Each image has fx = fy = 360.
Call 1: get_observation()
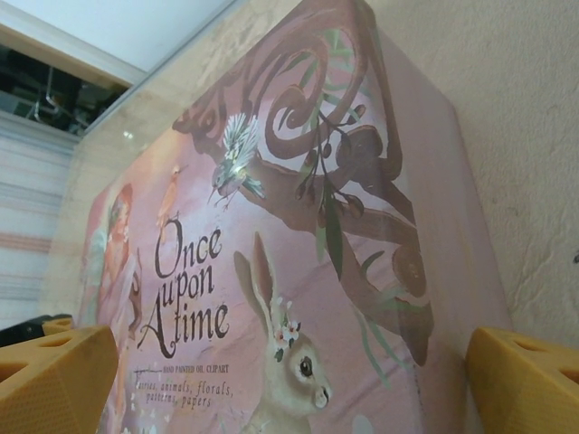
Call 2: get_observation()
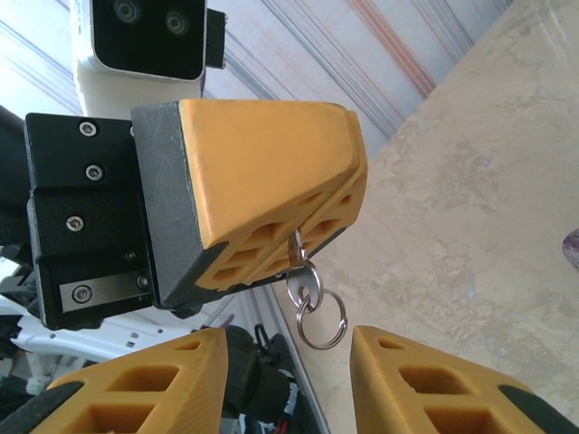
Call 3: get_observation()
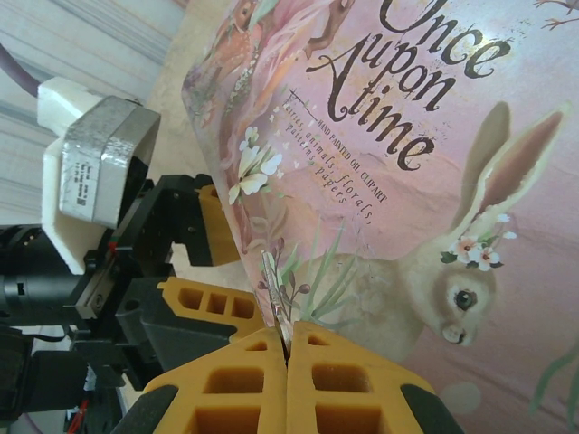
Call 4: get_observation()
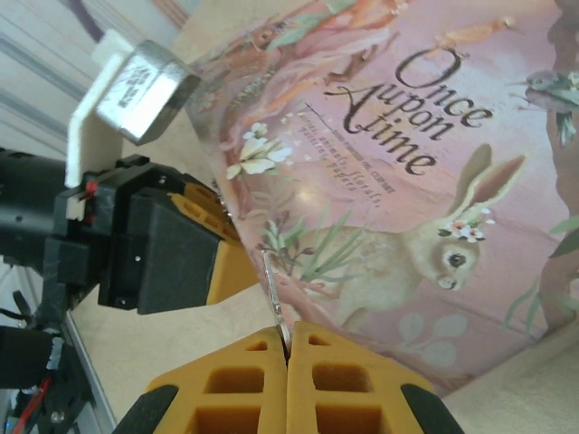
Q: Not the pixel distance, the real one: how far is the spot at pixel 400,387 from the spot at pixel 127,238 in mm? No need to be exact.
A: It's about 146 mm.
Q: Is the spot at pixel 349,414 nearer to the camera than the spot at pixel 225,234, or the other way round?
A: Closer: the spot at pixel 349,414
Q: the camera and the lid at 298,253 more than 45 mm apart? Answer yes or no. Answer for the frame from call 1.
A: Yes
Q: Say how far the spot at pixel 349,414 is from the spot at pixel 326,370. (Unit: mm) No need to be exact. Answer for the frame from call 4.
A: My estimate is 13 mm.
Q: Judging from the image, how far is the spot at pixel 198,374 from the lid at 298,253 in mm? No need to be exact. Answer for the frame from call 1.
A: Approximately 59 mm.
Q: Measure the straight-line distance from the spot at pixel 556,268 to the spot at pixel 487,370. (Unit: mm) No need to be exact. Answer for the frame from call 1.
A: About 62 mm apart.
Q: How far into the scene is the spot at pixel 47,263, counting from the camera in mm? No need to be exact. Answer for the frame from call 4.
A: Roughly 150 mm from the viewpoint.
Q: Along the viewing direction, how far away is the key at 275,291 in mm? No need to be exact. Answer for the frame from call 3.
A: It's roughly 129 mm from the lens.
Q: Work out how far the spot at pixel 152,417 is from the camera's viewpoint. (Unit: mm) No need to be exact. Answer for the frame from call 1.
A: 134 mm or so.
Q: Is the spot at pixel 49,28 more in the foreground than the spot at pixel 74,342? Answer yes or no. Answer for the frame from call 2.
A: No
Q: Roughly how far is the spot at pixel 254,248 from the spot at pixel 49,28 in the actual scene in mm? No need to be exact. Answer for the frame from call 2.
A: The distance is about 620 mm.
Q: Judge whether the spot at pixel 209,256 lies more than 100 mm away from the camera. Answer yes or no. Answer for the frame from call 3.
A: Yes
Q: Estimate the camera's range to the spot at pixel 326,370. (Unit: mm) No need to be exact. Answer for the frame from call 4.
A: Maybe 73 mm.
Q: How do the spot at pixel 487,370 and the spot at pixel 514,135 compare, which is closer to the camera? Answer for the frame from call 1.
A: That would be the spot at pixel 487,370.
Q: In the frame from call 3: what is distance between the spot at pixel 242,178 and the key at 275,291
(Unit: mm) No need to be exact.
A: They're about 57 mm apart.
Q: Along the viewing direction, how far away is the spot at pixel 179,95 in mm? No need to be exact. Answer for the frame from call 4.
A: Estimated at 169 mm.
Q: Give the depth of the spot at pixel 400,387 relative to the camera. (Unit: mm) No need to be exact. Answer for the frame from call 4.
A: It's roughly 63 mm from the lens.
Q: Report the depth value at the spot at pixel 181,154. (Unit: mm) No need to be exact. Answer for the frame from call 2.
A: The camera is 83 mm from the spot at pixel 181,154.
